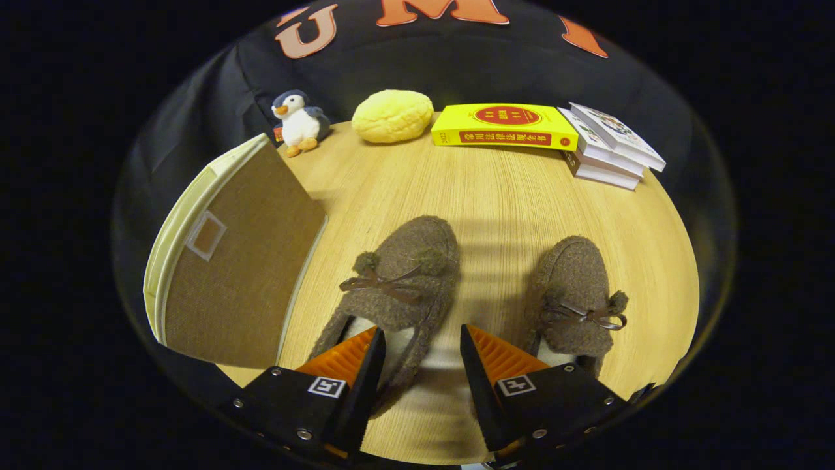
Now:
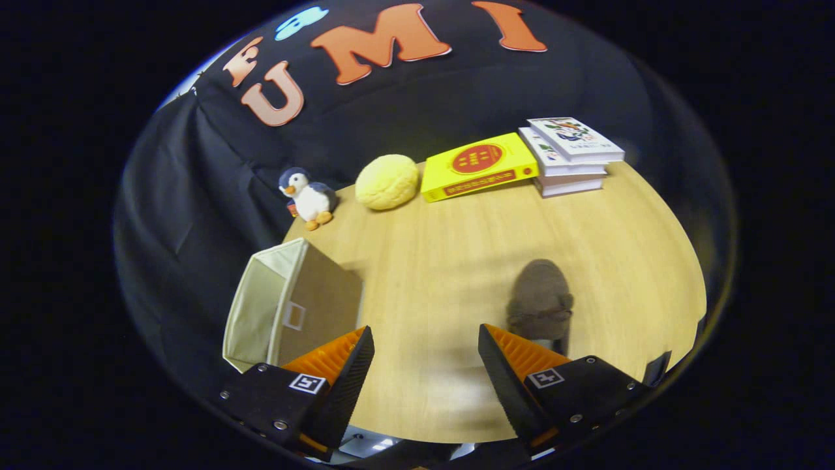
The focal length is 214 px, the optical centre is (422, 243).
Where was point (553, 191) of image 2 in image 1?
[587, 173]
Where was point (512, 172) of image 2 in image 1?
[547, 137]
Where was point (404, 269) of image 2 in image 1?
[383, 211]
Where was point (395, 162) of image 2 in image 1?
[410, 95]
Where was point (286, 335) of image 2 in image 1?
[185, 263]
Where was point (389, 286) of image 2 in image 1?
[357, 230]
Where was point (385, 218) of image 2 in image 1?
[378, 152]
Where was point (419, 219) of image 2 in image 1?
[421, 159]
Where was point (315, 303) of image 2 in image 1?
[244, 224]
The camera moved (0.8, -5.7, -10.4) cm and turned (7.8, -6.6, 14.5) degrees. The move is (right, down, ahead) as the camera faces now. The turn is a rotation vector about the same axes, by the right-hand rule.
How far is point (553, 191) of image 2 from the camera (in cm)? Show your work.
In image 1: (587, 173)
Lens distortion: too large to triangulate
Estimated depth ≈ 36.2 cm
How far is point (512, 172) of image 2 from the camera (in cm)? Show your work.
In image 1: (547, 137)
Lens distortion: too large to triangulate
Estimated depth ≈ 38.7 cm
